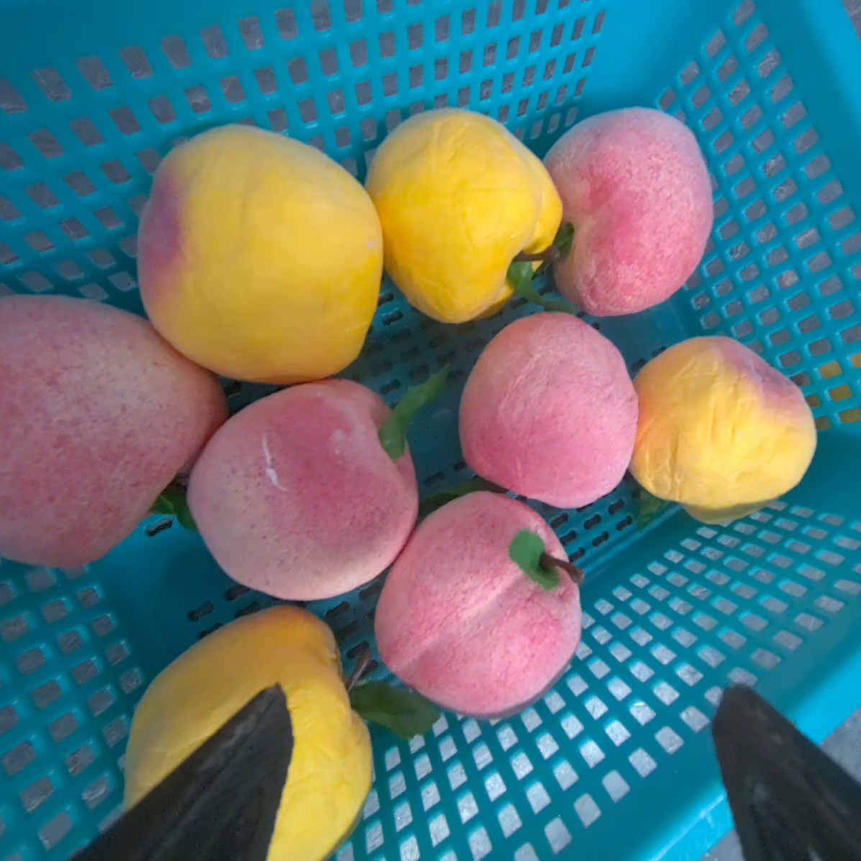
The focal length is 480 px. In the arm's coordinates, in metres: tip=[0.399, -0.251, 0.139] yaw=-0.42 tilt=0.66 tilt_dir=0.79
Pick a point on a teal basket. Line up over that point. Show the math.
Teal basket: at (1, 120)
Spot straight below the gripper: (450, 630)
Gap right in the image ≈ -0.124 m
Gap up in the image ≈ 0.132 m
Image right, in the arm's axes = (cos(yaw), sin(yaw)) = (cos(-0.42), sin(-0.42)) = (0.913, -0.408)
Image up, in the arm's axes = (-sin(yaw), cos(yaw)) = (0.408, 0.913)
Move = gap right × image right + gap up × image up = -0.124 × (0.913, -0.408) + 0.132 × (0.408, 0.913) = (-0.059, 0.171) m
New position = tip + move = (0.399, -0.251) + (-0.059, 0.171) = (0.340, -0.080) m
Length of the move = √((-0.059)² + 0.171²) = 0.181 m
Lined up before the move (within 0.02 m)? 0.181 ≥ 0.02, so no
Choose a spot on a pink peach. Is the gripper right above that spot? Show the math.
Pink peach: at (628, 168)
Spot straight below the gripper: (450, 630)
Gap right in the image ≈ 0.064 m
Gap up in the image ≈ 0.156 m
Image right, in the arm's axes = (cos(yaw), sin(yaw)) = (cos(-0.42), sin(-0.42)) = (0.913, -0.408)
Image up, in the arm's axes = (-sin(yaw), cos(yaw)) = (0.408, 0.913)
Move = gap right × image right + gap up × image up = 0.064 × (0.913, -0.408) + 0.156 × (0.408, 0.913) = (0.122, 0.116) m
New position = tip + move = (0.399, -0.251) + (0.122, 0.116) = (0.521, -0.135) m
Length of the move = √(0.122² + 0.116²) = 0.168 m
Lined up (within 0.02 m)? 0.168 ≥ 0.02, so no
